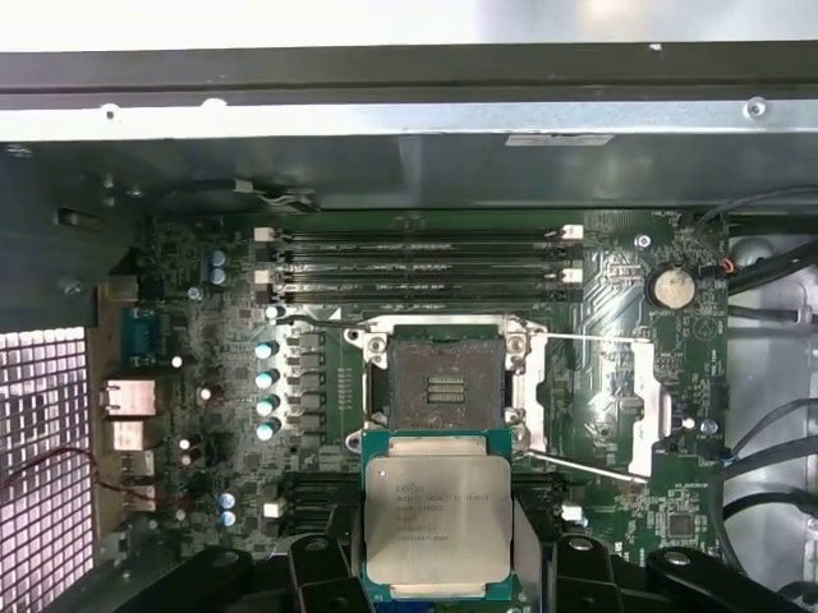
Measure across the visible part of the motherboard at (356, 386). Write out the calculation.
Real span ≈ 28.3 cm
Endpoints: (156, 386), (725, 386)
Apparent span = 725 − 156 = 569 px
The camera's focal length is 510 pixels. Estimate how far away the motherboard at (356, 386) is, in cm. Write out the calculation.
Distance from the camera = focal length × real span / apparent span = 510 × 28.3 / 569 = 25.4 cm
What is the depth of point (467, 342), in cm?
25.8
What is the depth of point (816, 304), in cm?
27.1
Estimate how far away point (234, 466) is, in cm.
26.6
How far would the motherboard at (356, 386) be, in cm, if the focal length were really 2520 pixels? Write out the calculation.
Distance from the camera = focal length × real span / apparent span = 2520 × 28.3 / 569 = 125.3 cm
